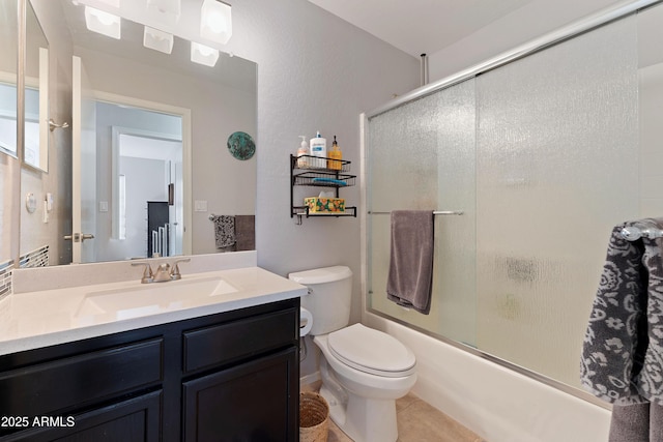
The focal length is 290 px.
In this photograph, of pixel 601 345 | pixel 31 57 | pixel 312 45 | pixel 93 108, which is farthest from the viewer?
pixel 312 45

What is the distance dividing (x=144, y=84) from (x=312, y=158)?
2.76ft

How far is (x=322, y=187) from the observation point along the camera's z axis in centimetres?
181

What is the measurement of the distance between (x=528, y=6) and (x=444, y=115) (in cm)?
93

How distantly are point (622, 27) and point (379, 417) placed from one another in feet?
6.07

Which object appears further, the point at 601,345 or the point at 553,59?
the point at 553,59

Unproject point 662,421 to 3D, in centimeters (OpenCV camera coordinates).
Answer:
(61, 37, 53)

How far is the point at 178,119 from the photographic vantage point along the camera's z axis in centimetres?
135

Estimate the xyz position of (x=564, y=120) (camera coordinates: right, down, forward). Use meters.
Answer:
(0.99, -0.43, 1.22)

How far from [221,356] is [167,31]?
1.41 meters

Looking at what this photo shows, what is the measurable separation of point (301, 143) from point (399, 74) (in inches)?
44.7

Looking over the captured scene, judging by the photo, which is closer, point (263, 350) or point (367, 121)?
point (263, 350)

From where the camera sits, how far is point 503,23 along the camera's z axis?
189 centimetres

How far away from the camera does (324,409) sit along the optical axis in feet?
4.61

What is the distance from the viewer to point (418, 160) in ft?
5.82

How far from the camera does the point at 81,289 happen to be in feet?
3.54

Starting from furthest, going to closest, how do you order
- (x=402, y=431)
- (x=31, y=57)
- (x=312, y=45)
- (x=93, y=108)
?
1. (x=312, y=45)
2. (x=402, y=431)
3. (x=93, y=108)
4. (x=31, y=57)

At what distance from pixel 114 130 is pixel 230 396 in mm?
1150

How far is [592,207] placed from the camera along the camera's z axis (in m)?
1.16

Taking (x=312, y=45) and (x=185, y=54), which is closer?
(x=185, y=54)

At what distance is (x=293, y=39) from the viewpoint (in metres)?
1.68

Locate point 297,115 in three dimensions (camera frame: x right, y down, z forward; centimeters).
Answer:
(-20, -62, 170)

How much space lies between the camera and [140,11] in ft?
4.10
